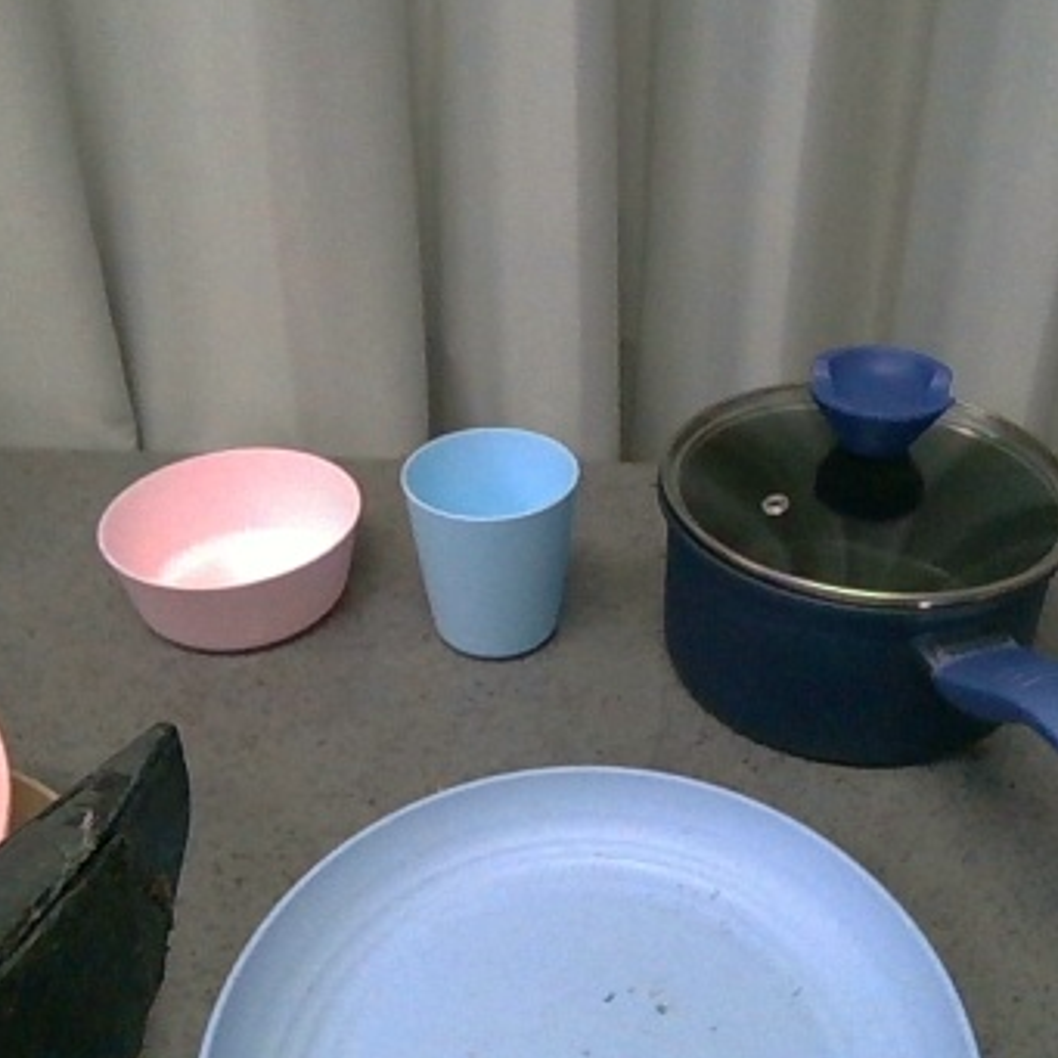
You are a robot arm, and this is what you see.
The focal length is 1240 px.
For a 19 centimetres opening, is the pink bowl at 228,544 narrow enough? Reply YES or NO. YES
